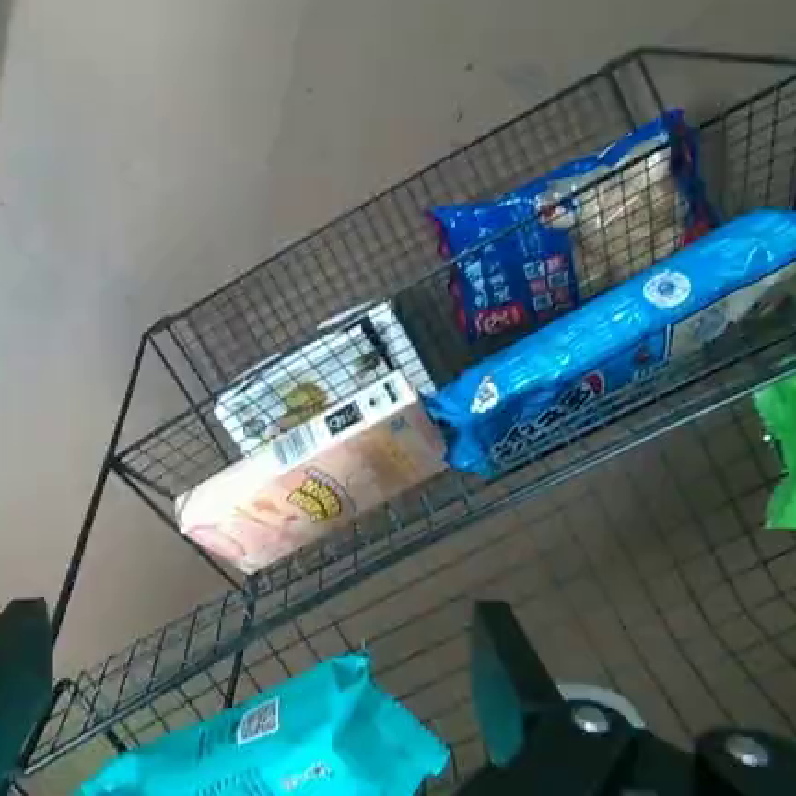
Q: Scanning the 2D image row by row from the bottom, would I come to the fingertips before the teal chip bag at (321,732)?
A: No.
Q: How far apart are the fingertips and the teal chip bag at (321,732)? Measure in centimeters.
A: Roughly 10.0cm.
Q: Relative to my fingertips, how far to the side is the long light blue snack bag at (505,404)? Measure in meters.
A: For the long light blue snack bag at (505,404): 0.115m to the right.
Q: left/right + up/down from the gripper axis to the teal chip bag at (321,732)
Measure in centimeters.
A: The sideways and vertical offset from the gripper's axis to the teal chip bag at (321,732) is 1.4cm to the right and 7.4cm down.
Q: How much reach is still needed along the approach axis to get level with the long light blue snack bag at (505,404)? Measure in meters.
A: 0.229m more.
